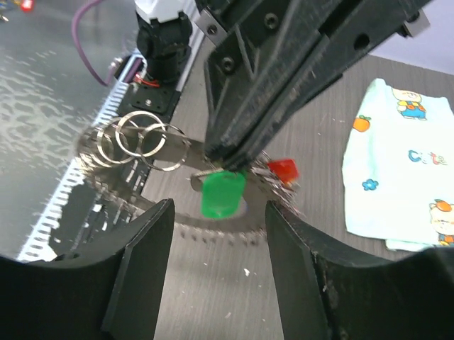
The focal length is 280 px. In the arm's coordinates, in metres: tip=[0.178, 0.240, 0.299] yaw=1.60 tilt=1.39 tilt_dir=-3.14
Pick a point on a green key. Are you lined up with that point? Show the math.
Green key: pixel (223, 188)
Spot straight below the gripper: (219, 206)
Gap right in the image ≈ 0.000 m
Gap up in the image ≈ 0.005 m
Image right, in the arm's axes = (cos(yaw), sin(yaw)) = (cos(1.60), sin(1.60)) = (-0.029, 1.000)
Image up, in the arm's axes = (-sin(yaw), cos(yaw)) = (-1.000, -0.029)
Move = gap right * image right + gap up * image up = 0.000 * (-0.029, 1.000) + 0.005 * (-1.000, -0.029) = (-0.005, 0.000) m
Goal = tip + move = (0.178, 0.240) + (-0.005, 0.000) = (0.173, 0.240) m
Length of the move = sqrt((-0.005)^2 + 0.000^2) = 0.005 m
Lined up (within 0.02 m)? 0.005 < 0.02, so yes
